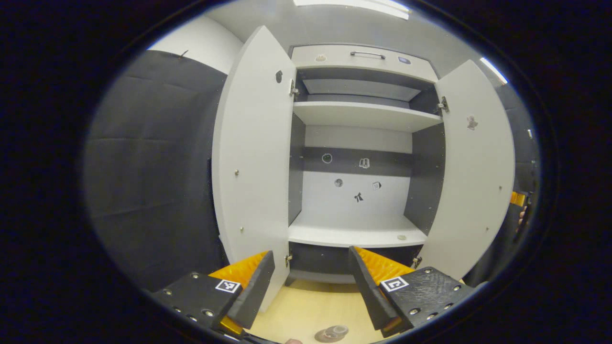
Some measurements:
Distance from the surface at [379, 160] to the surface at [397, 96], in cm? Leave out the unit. 35.7
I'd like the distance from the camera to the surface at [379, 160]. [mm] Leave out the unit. 607
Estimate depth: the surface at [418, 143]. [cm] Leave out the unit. 50.5
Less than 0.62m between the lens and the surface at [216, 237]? no
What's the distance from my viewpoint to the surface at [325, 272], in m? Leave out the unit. 0.476
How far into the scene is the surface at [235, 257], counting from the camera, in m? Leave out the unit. 0.197
